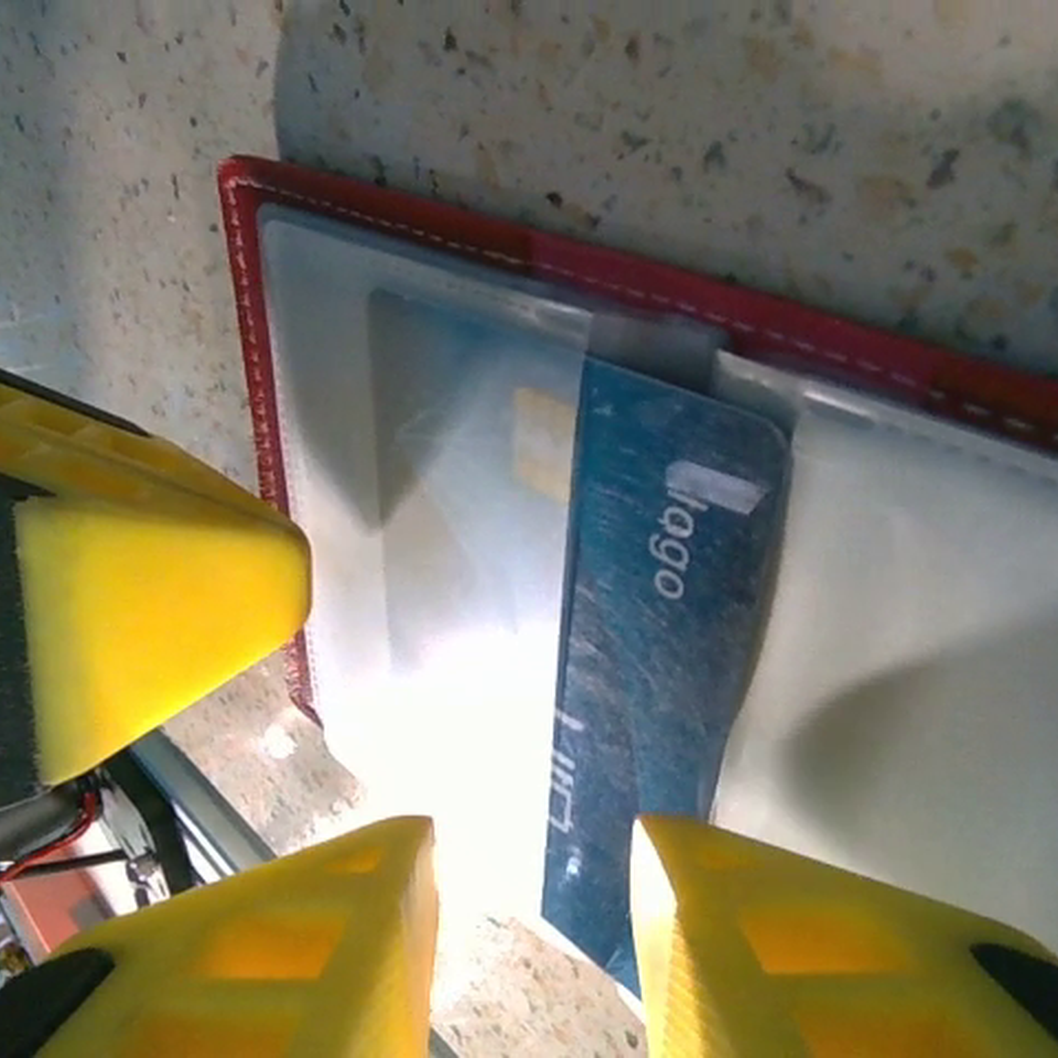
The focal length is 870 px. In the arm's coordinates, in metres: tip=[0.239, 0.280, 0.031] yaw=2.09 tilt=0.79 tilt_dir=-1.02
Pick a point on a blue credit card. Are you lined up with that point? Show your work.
Blue credit card: at (662, 620)
Going straight down, the gripper lands at: (606, 801)
Gap right in the image ≈ 0.006 m
Gap up in the image ≈ 0.028 m
Image right, in the arm's axes = (cos(yaw), sin(yaw)) = (cos(2.09), sin(2.09)) = (-0.496, 0.868)
Image up, in the arm's axes = (-sin(yaw), cos(yaw)) = (-0.868, -0.496)
Move = gap right × image right + gap up × image up = 0.006 × (-0.496, 0.868) + 0.028 × (-0.868, -0.496) = (-0.027, -0.009) m
Goal = tip + move = (0.239, 0.280) + (-0.027, -0.009) = (0.212, 0.271) m
Distance to move = √((-0.027)² + (-0.009)²) = 0.028 m
Lined up (within 0.02 m)? 0.028 ≥ 0.02, so no
